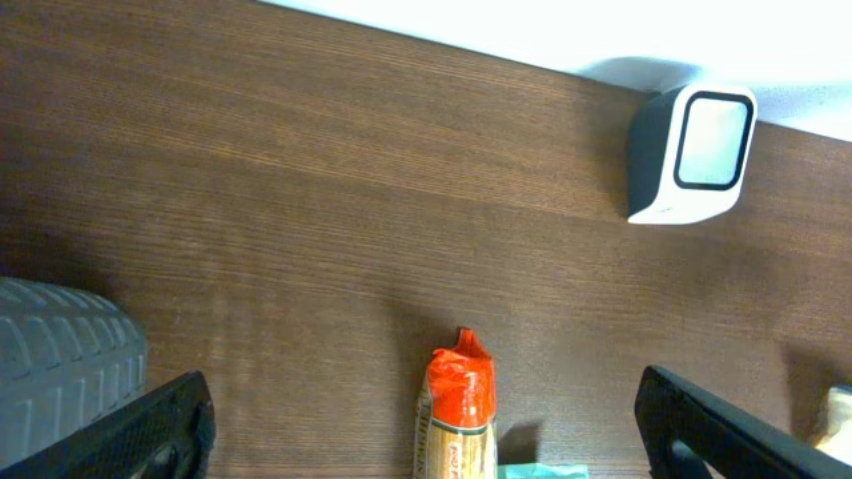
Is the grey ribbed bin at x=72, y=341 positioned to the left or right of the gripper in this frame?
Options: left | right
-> left
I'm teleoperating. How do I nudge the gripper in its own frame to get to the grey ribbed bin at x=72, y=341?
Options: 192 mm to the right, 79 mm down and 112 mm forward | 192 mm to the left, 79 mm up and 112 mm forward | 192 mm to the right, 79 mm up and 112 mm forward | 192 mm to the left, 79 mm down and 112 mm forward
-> 192 mm to the left, 79 mm down and 112 mm forward
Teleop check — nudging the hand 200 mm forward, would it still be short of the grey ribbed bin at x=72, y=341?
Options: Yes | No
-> No
